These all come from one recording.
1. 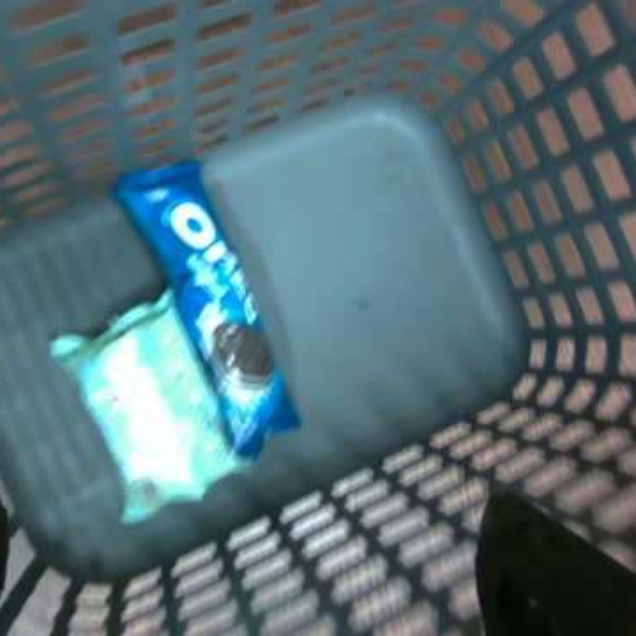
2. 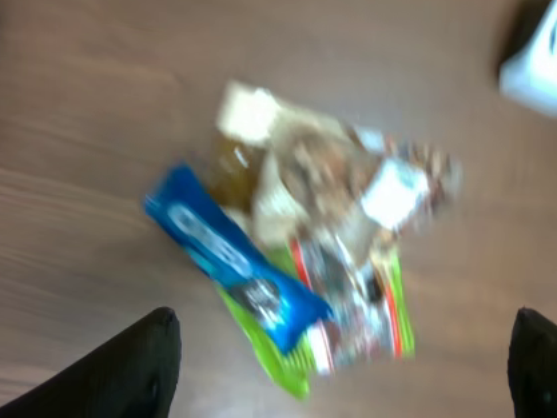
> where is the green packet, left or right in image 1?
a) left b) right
a) left
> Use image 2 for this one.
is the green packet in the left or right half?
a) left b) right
b) right
